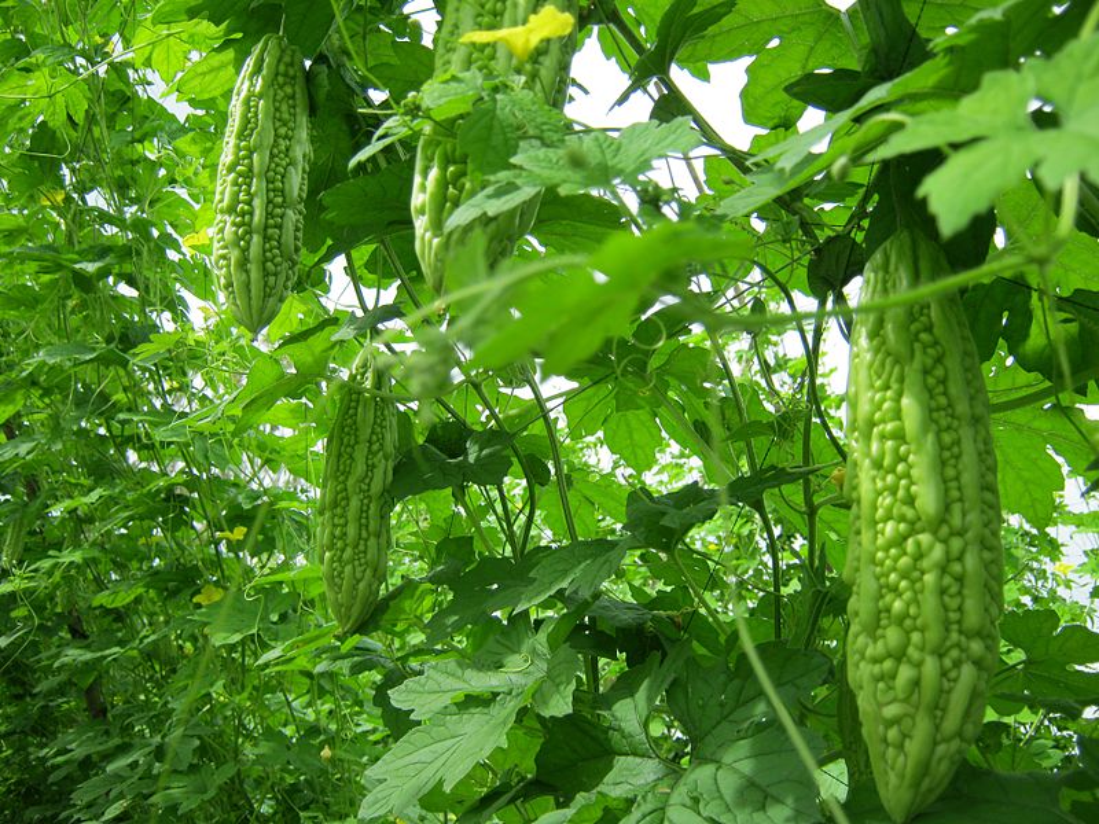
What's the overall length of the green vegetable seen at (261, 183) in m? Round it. 0.2
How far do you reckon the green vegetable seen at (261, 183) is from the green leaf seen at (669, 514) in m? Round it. 0.4
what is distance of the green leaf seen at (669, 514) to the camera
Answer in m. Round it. 1.2
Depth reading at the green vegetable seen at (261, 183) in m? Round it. 1.2
